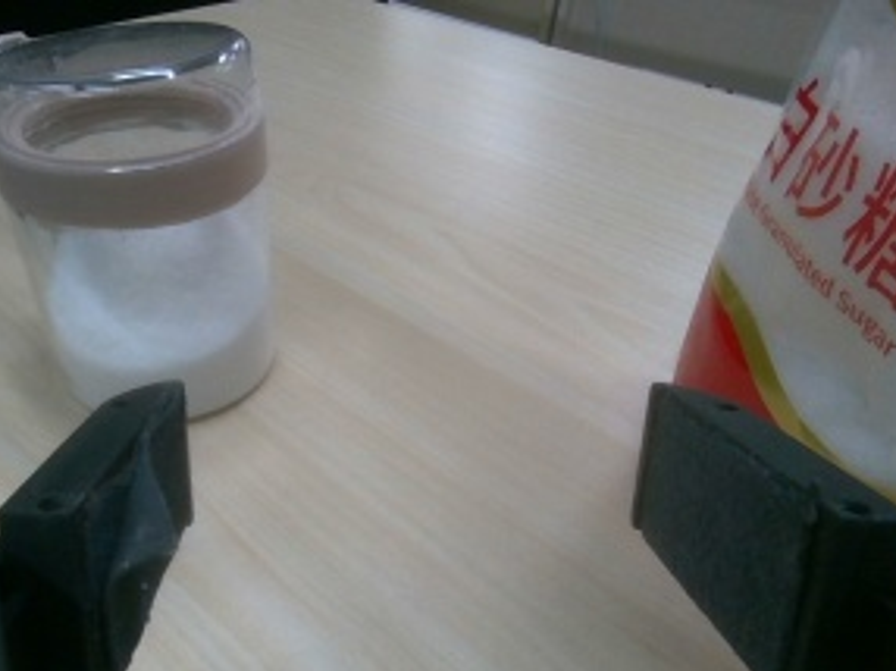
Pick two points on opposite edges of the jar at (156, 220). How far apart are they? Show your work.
True size ≈ 6.9 cm
Edge pixels: (22, 239), (260, 206)
Apparent size = sqrt((260 - 22)^2 + (239 - 206)^2) = 240 px
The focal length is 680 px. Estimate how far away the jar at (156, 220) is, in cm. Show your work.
Distance from the camera = focal length * true size / apparent size = 680 * 6.9 / 240 = 19.6 cm
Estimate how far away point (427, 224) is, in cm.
34.7
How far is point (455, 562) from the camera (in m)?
0.194
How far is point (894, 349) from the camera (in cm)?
13.0
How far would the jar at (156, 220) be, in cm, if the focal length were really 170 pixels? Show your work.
Distance from the camera = focal length * true size / apparent size = 170 * 6.9 / 240 = 4.9 cm
